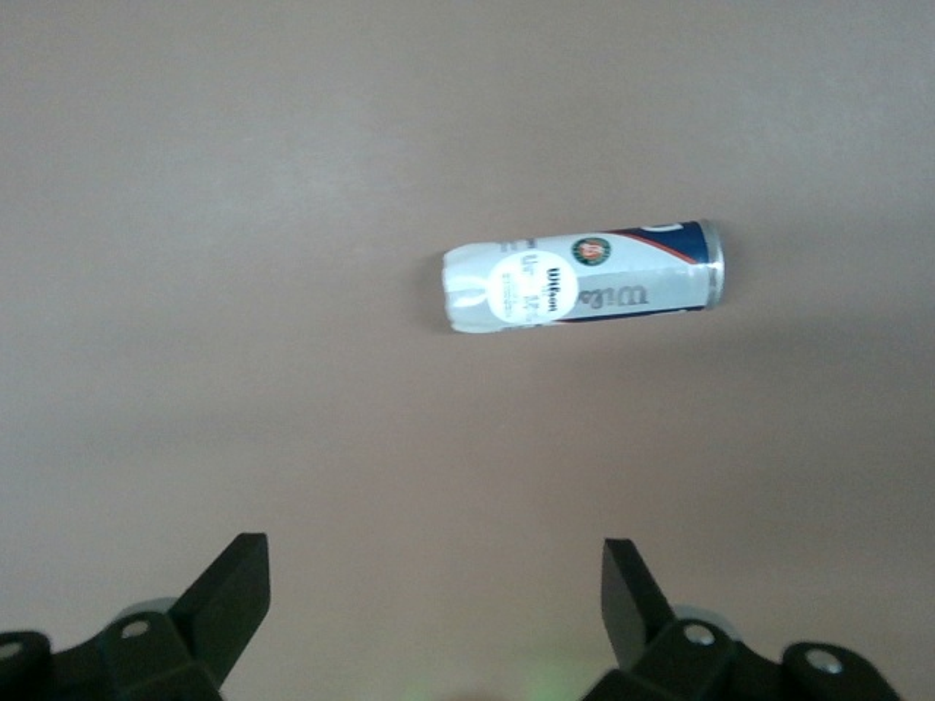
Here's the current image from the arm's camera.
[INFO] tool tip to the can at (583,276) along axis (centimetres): 28.3
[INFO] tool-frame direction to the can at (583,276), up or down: up
